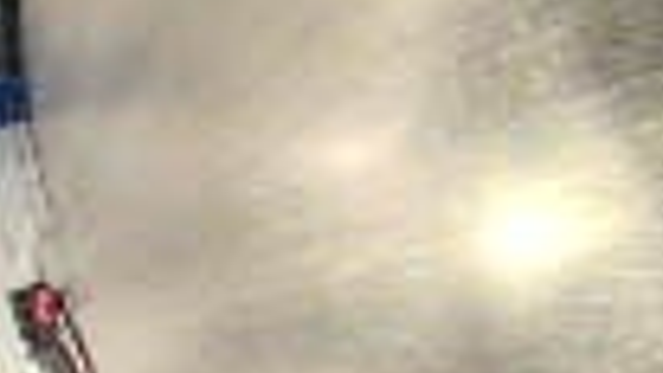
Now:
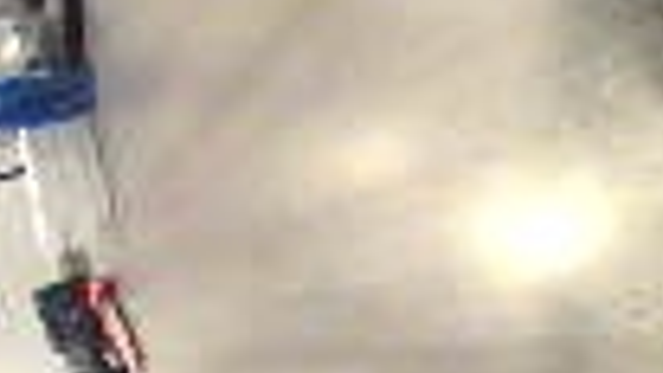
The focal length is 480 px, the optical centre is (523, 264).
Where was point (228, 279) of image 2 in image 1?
[138, 305]
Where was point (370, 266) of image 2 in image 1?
[244, 308]
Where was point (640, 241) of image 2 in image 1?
[532, 306]
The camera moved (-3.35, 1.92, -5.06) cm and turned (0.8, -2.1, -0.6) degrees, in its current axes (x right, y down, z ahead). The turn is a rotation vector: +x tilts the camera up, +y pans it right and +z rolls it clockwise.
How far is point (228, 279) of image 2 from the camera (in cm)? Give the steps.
In image 1: (138, 305)
Lens distortion: too large to triangulate
Depth ≈ 36.0 cm
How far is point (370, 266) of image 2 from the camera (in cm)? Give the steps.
In image 1: (244, 308)
Lens distortion: too large to triangulate
Depth ≈ 24.4 cm
